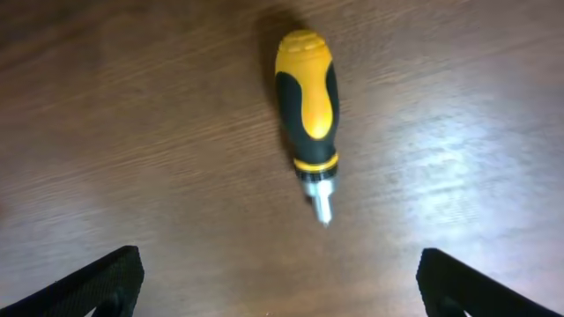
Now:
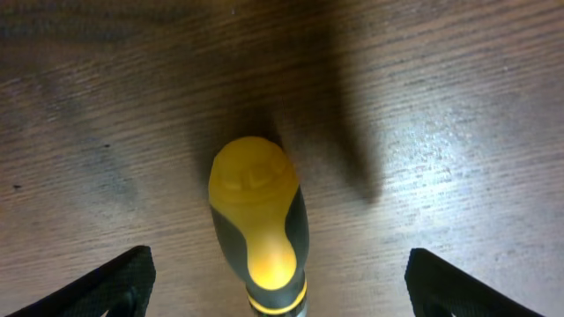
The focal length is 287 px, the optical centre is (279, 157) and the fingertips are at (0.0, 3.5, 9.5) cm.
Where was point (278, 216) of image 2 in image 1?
[321, 70]
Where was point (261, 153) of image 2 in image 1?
[310, 34]
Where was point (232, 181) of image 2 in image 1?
[293, 47]
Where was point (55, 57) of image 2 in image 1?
out of view
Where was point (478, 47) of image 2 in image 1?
out of view
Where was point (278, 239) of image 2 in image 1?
[321, 89]
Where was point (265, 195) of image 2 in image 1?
[314, 54]
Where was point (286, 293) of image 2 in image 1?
[325, 144]
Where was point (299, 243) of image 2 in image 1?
[334, 100]
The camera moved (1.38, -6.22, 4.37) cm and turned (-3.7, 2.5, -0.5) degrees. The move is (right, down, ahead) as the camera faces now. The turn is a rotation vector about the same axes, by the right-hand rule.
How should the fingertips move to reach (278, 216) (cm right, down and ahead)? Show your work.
Same point in image 1: (321, 70)
Lens distortion: small
Corrected for the turn = (321, 70) rotated by (3.7, -2.5, 0.5) degrees = (310, 50)
Shift in y = 50 - 216 = -166 px
Pixels from centre = 50 - 157 = -107 px
Depth = (focal length * move down - pixels from centre * move ahead) / shift = (287 * (-6.22) - (-107) * 4.37) / (-166) = (-1785.14 - (-467.59)) / (-166) = -1317.55 / (-166) = 7.9 cm
Right of the camera = (x - centre x) * depth / focal length = (278 - 279) * 7.9 / 287 = 0.0 cm
Down from the camera = (y - centre y) * depth / focal length = (216 - 157) * 7.9 / 287 = 1.6 cm
Offset = (right, down, depth) - fingertips = (0.0, 1.6, 7.9) - (0.0, 3.5, 9.5) = (0.0, -1.9, -1.6) cm
Would closing now pinch that exact spot? no
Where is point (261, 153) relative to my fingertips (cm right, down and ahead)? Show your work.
Same point in image 1: (310, 34)
Lens distortion: small
Corrected for the turn = (310, 34) rotated by (3.7, -2.5, 0.5) degrees = (299, 12)
Shift in y = 12 - 153 = -141 px
Pixels from centre = 12 - 157 = -145 px
Depth = (focal length * move down - pixels from centre * move ahead) / shift = (287 * (-6.22) - (-145) * 4.37) / (-141) = (-1785.14 - (-633.65)) / (-141) = -1151.49 / (-141) = 8.2 cm
Right of the camera = (x - centre x) * depth / focal length = (261 - 279) * 8.2 / 287 = -0.5 cm
Down from the camera = (y - centre y) * depth / focal length = (153 - 157) * 8.2 / 287 = -0.1 cm
Offset = (right, down, depth) - fingertips = (-0.5, -0.1, 8.2) - (0.0, 3.5, 9.5) = (-0.5, -3.6, -1.3) cm
Would closing now pinch that exact spot? no
